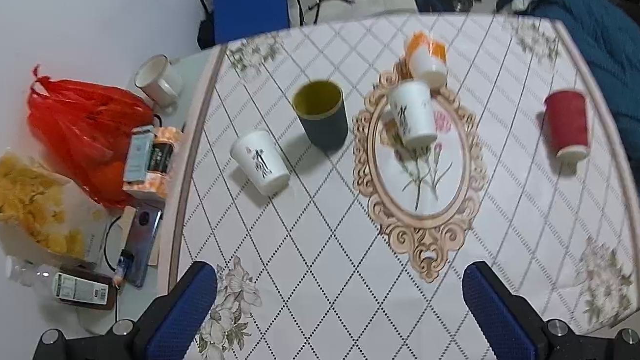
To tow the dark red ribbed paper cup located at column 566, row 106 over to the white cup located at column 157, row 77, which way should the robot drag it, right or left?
left
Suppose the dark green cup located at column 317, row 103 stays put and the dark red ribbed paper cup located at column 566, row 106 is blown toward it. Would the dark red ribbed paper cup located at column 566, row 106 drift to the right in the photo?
no
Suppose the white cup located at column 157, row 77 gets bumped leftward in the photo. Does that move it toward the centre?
no
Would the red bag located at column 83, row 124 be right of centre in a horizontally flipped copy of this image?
yes
